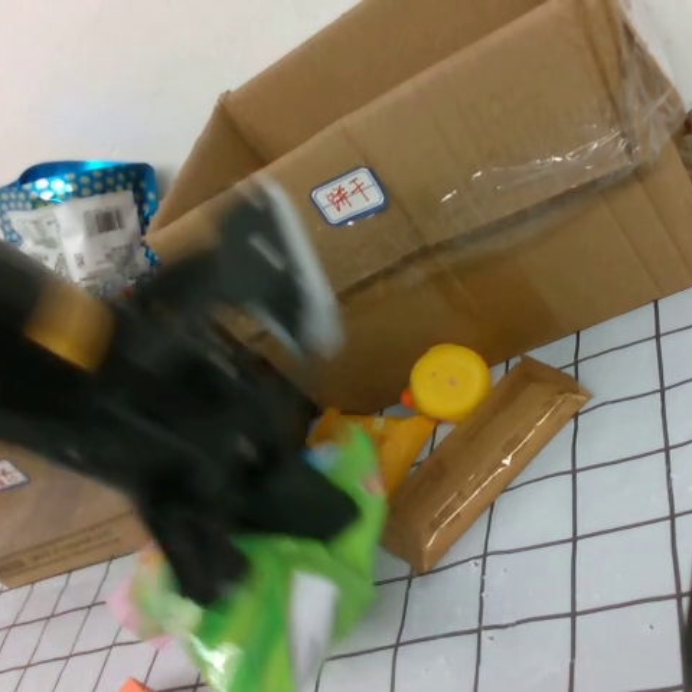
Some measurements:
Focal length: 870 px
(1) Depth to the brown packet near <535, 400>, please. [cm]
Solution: Around 48.1 centimetres.
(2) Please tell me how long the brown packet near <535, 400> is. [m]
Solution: I'd put the brown packet near <535, 400> at 0.136 metres.
